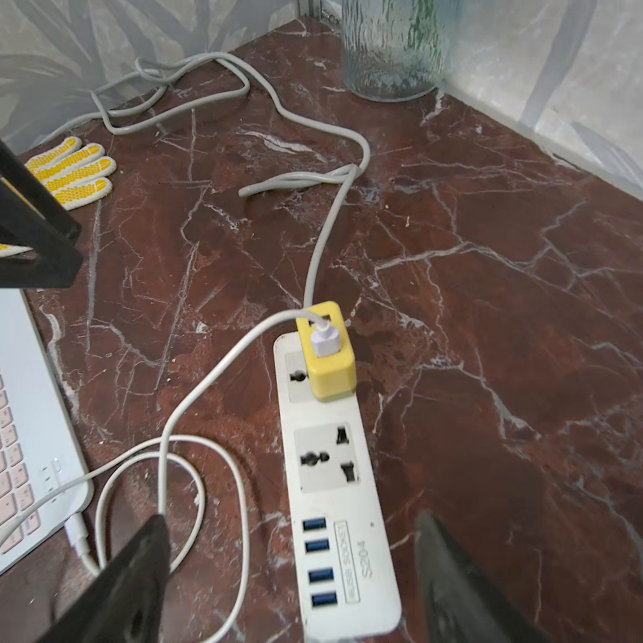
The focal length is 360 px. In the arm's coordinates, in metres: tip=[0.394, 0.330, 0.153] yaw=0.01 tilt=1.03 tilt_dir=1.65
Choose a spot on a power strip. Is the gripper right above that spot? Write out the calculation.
Power strip: pixel (350, 599)
Going straight down, the gripper lands at: (317, 550)
Gap right in the picture ≈ 0.015 m
Gap up in the picture ≈ -0.020 m
Picture right, in the arm's axes = (cos(yaw), sin(yaw)) = (cos(0.01), sin(0.01)) = (1.000, 0.010)
Picture up, in the arm's axes = (-sin(yaw), cos(yaw)) = (-0.010, 1.000)
Move = gap right * picture right + gap up * picture up = 0.015 * (1.000, 0.010) + (-0.020) * (-0.010, 1.000) = (0.015, -0.020) m
Target = tip + move = (0.394, 0.330) + (0.015, -0.020) = (0.409, 0.310) m
Length of the move = sqrt(0.015^2 + (-0.020)^2) = 0.025 m
Lined up (within 0.02 m)? 0.025 >= 0.02, so no
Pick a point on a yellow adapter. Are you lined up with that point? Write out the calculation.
Yellow adapter: pixel (331, 371)
Going straight down, the gripper lands at: (317, 550)
Gap right in the picture ≈ 0.012 m
Gap up in the picture ≈ 0.074 m
Picture right, in the arm's axes = (cos(yaw), sin(yaw)) = (cos(0.01), sin(0.01)) = (1.000, 0.010)
Picture up, in the arm's axes = (-sin(yaw), cos(yaw)) = (-0.010, 1.000)
Move = gap right * picture right + gap up * picture up = 0.012 * (1.000, 0.010) + 0.074 * (-0.010, 1.000) = (0.011, 0.074) m
Target = tip + move = (0.394, 0.330) + (0.011, 0.074) = (0.405, 0.404) m
Length of the move = sqrt(0.011^2 + 0.074^2) = 0.075 m
Lined up (within 0.02 m)? 0.075 >= 0.02, so no
